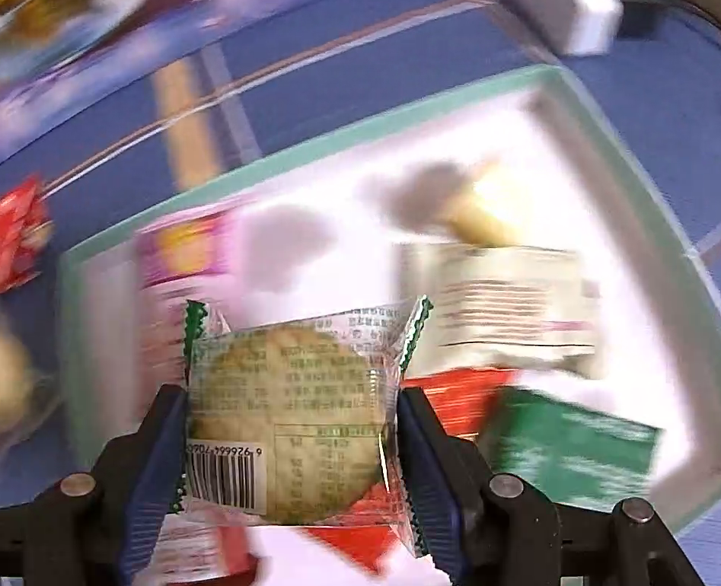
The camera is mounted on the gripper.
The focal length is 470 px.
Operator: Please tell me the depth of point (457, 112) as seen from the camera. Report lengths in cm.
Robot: 23.3 centimeters
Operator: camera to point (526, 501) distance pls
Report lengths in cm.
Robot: 7.4 centimeters
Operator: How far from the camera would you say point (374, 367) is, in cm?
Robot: 10.6 centimeters
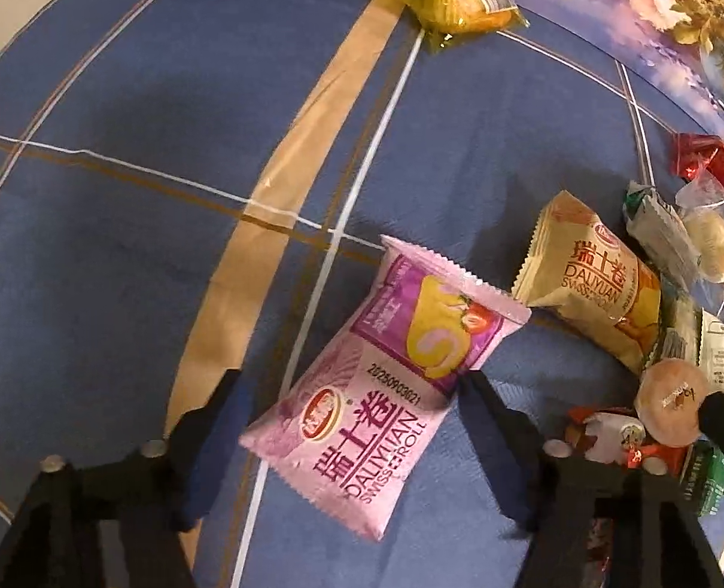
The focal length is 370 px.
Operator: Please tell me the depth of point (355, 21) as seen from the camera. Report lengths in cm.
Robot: 20.5 centimeters
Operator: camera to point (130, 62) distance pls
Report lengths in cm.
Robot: 17.8 centimeters
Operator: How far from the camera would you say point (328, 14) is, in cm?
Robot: 20.5 centimeters
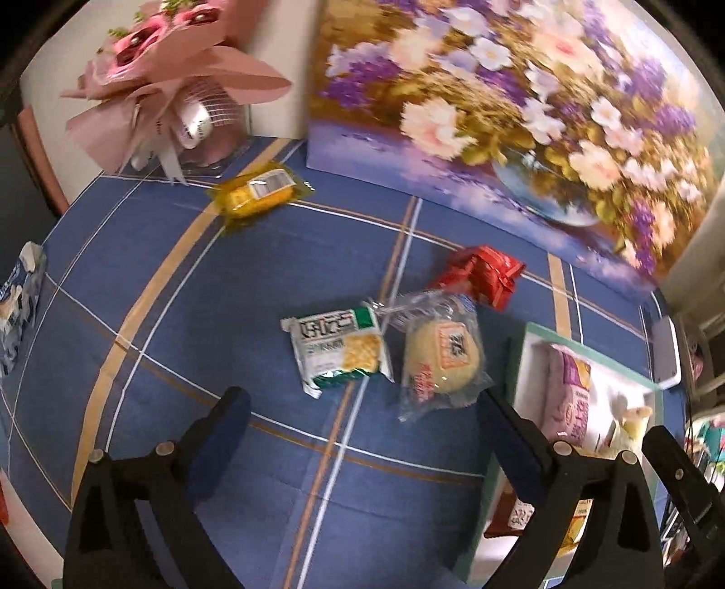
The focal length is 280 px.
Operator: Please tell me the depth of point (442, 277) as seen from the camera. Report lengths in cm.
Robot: 25.3 centimeters
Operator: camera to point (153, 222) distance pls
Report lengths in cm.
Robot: 27.1 centimeters
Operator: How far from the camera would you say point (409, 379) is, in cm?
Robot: 19.2 centimeters
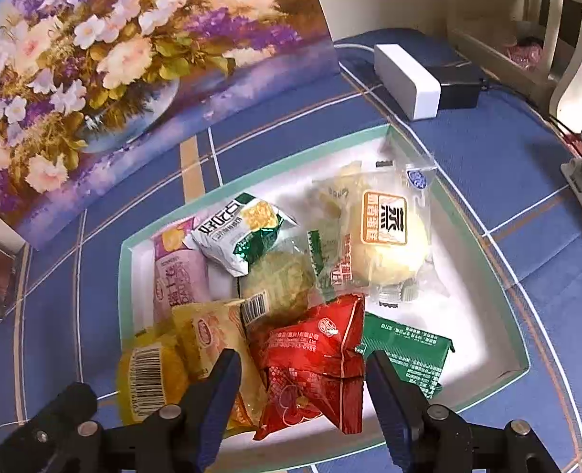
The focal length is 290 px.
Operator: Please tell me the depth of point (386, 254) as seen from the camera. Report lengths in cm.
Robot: 15.0 centimeters
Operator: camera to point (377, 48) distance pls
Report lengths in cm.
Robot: 29.3 centimeters
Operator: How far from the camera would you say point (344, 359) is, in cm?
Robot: 12.6 centimeters
